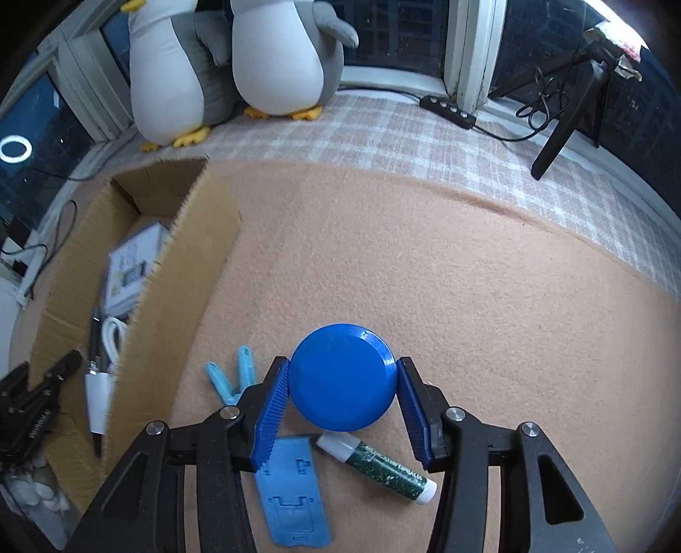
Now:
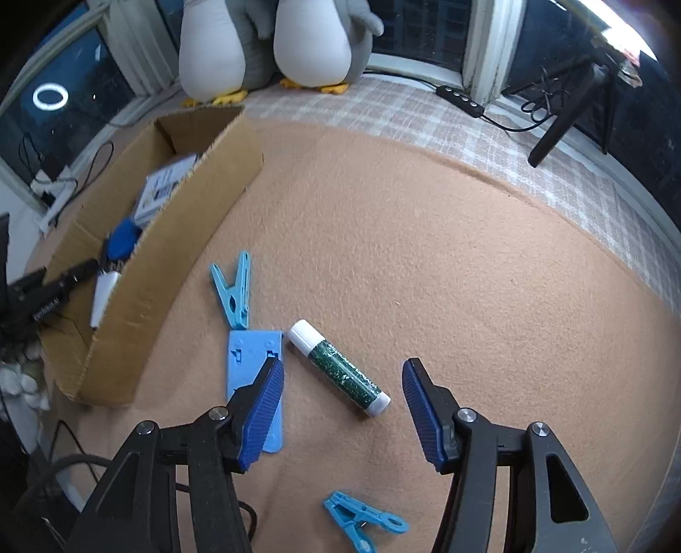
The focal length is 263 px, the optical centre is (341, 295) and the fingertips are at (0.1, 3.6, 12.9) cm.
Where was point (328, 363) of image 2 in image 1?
[369, 468]
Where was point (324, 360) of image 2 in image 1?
[364, 465]
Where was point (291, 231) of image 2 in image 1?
[292, 311]
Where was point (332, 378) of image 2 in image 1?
[375, 480]
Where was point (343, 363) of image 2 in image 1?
[385, 464]
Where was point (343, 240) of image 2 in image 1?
[357, 318]
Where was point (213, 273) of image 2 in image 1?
[212, 374]
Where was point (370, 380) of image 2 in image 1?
[414, 473]
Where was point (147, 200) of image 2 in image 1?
[116, 287]
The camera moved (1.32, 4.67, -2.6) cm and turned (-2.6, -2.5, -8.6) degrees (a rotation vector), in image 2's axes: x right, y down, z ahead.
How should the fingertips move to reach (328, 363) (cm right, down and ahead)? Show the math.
In image 1: (369, 468)
Lens distortion: too large to triangulate
Depth ≈ 14.2 cm
Right of the camera = (x - centre x) · depth / focal length = (328 - 341) · 14.2 / 263 = -0.7 cm
Down from the camera = (y - centre y) · depth / focal length = (363 - 295) · 14.2 / 263 = 3.7 cm
Offset = (right, down, depth) - fingertips = (-0.7, 3.7, 14.2) - (0.1, 3.6, 12.9) = (-0.8, 0.1, 1.3) cm
Is that point where the fingertips would close? maybe
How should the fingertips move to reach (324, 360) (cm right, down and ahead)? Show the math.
In image 1: (364, 465)
Lens distortion: too large to triangulate
Depth ≈ 14.3 cm
Right of the camera = (x - centre x) · depth / focal length = (324 - 341) · 14.3 / 263 = -0.9 cm
Down from the camera = (y - centre y) · depth / focal length = (360 - 295) · 14.3 / 263 = 3.5 cm
Offset = (right, down, depth) - fingertips = (-0.9, 3.5, 14.3) - (0.1, 3.6, 12.9) = (-1.0, -0.1, 1.4) cm
Is that point where the fingertips would close? maybe
